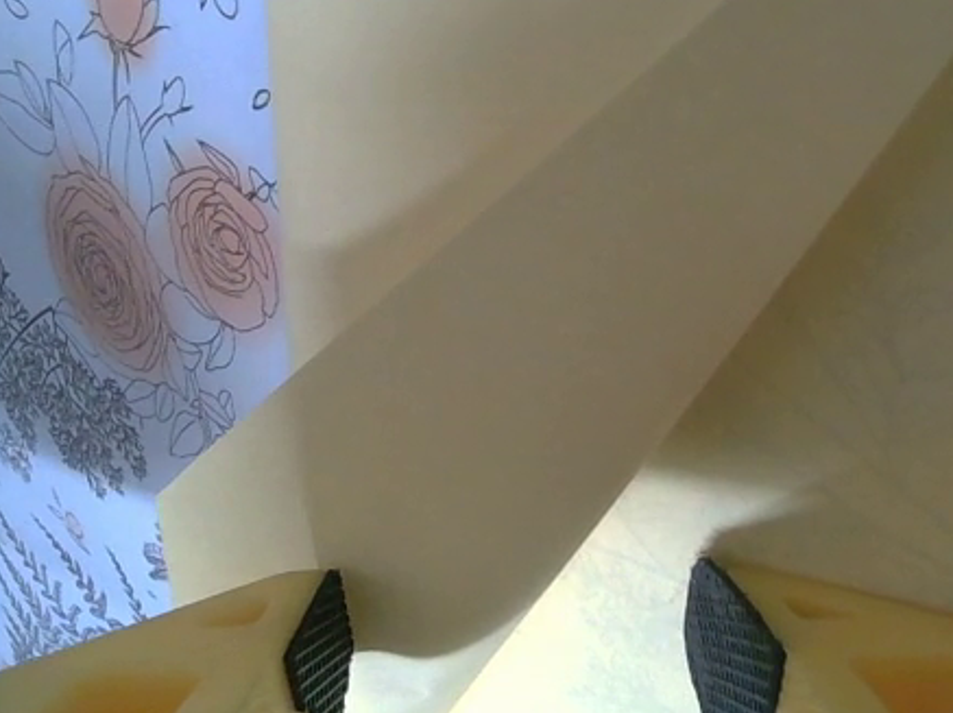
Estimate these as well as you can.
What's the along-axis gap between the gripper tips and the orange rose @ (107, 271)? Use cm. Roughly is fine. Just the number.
7

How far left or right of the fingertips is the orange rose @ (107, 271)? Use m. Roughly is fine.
left 0.08

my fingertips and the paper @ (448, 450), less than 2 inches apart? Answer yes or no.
yes

